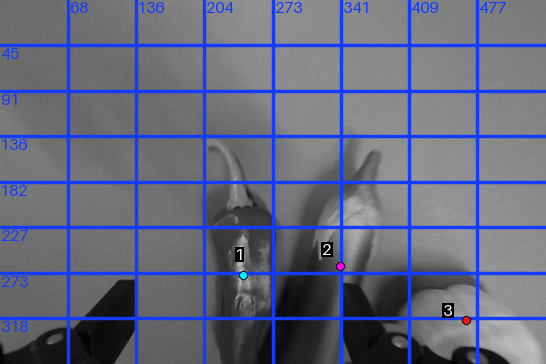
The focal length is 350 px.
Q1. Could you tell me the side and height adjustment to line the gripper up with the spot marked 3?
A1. right by 13.5 cm; down by 3.3 cm

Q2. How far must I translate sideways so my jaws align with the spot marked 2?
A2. right by 5.7 cm

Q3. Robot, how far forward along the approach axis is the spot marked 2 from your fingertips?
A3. 4.3 cm

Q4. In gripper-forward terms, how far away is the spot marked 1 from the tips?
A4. 5.0 cm

